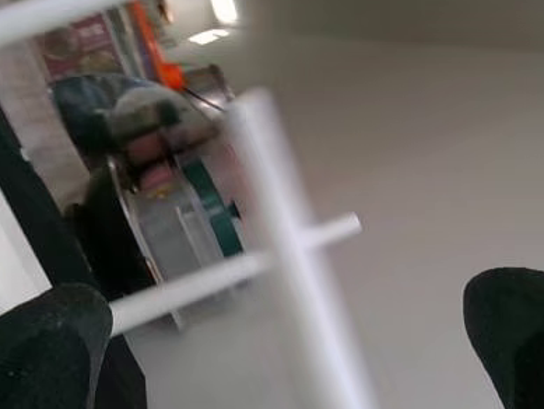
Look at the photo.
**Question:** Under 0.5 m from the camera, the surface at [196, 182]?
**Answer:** no

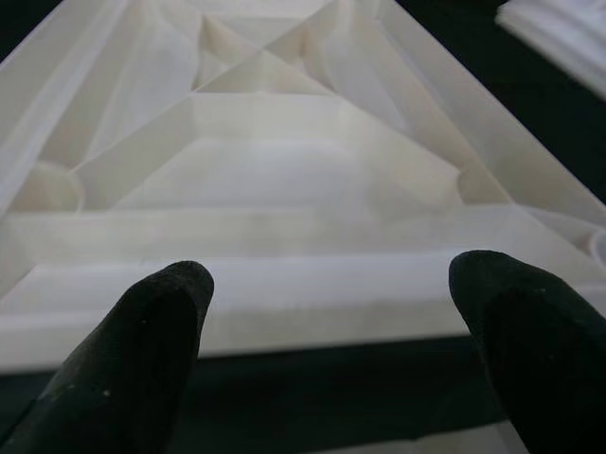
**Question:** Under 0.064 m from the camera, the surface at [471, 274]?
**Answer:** no

